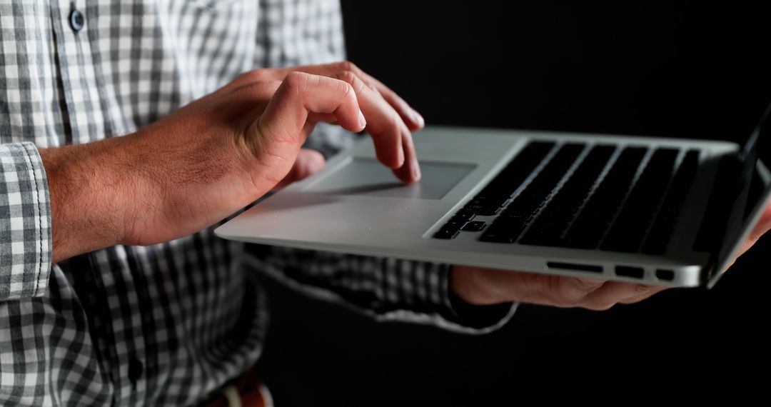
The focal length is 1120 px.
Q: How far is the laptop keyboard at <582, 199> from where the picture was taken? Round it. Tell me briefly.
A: Somewhere near 20 inches.
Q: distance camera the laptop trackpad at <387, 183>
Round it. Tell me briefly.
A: About 22 inches.
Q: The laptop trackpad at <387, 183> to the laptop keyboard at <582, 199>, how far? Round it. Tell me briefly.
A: Looks like 4 inches.
